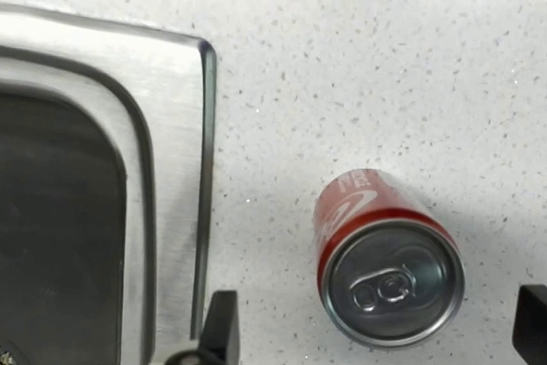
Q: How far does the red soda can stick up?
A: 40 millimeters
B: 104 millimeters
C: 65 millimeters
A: B
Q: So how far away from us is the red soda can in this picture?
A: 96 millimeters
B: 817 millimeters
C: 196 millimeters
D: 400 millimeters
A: C
